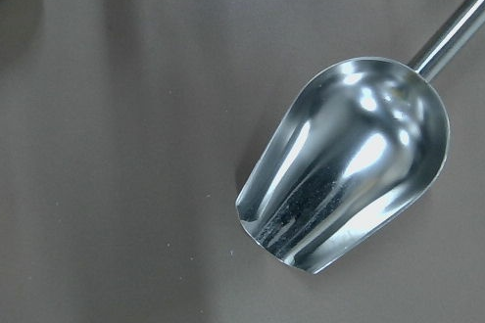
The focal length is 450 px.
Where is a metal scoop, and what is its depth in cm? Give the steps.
Location: (356, 149)
Endpoints: (346, 61), (448, 137)
Span in pixels = √((448 − 346)² + (137 − 61)²) = 127 px
Actual span ≈ 7.7 cm
Depth = focal length × actual span ÷ span in pixels = 450 × 7.7 ÷ 127 = 27.3 cm
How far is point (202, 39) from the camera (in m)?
0.322
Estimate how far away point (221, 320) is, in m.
0.314
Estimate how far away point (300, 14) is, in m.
0.322
